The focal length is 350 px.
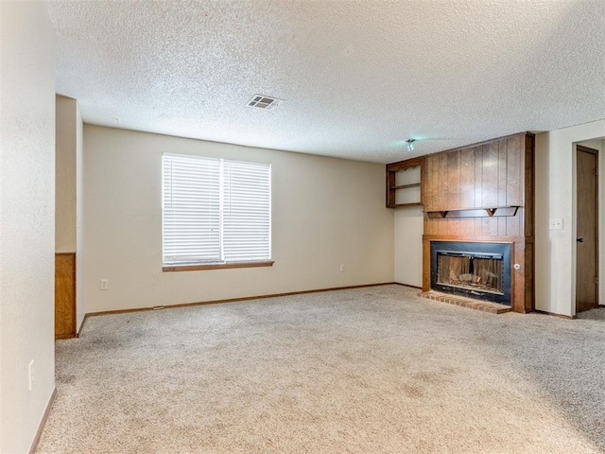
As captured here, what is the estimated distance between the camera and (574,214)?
164 inches

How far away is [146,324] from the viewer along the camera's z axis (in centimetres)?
378

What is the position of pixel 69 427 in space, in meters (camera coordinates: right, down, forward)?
(-1.23, 1.06, 1.83)

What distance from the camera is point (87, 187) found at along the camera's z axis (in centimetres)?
420

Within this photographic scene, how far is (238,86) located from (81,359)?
259cm

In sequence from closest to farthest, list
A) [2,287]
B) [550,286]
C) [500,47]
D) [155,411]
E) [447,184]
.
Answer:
[2,287] < [155,411] < [500,47] < [550,286] < [447,184]

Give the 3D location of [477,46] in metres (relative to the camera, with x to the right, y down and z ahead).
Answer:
(1.19, -1.22, 2.35)

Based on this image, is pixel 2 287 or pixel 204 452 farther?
pixel 204 452

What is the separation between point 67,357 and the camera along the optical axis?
282cm

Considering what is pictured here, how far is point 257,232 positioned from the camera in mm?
5332

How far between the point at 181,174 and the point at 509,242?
4.46 meters

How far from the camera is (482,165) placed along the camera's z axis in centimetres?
486

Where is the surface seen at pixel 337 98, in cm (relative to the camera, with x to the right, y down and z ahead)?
(34, -122, 331)

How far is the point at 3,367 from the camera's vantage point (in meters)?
1.26

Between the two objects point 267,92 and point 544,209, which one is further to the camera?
point 544,209

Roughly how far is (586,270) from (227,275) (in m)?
4.87

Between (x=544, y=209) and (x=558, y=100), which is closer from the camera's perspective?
(x=558, y=100)

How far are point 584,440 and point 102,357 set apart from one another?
10.6 feet

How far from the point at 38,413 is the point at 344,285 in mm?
4869

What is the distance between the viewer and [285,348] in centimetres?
305

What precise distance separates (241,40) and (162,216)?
9.71 ft

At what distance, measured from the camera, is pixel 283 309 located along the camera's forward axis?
14.9ft

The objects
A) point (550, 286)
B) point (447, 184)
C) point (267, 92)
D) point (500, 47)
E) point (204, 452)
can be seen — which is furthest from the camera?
point (447, 184)
